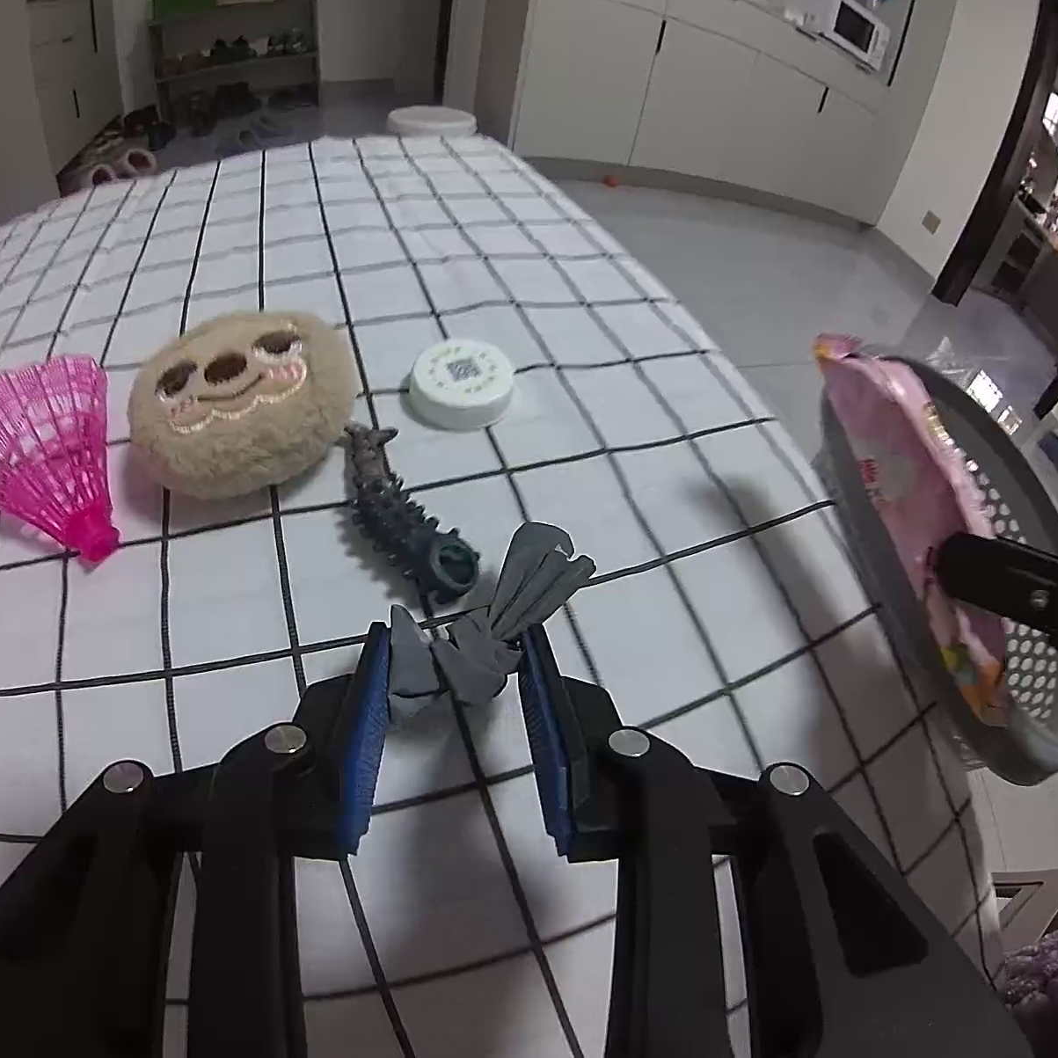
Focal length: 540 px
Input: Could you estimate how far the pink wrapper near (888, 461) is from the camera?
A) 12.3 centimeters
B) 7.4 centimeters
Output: A)
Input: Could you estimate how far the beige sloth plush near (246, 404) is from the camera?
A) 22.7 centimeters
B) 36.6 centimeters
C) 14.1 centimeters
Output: C)
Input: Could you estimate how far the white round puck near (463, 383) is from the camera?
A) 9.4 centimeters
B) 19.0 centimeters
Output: B)
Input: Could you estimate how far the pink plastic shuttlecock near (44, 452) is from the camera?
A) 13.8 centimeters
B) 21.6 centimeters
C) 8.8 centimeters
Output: A)
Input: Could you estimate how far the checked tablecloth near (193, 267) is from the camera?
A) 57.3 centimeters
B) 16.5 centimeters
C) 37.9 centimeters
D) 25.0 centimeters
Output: D)
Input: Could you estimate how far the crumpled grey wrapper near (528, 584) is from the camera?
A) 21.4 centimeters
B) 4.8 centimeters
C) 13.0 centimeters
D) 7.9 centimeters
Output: C)
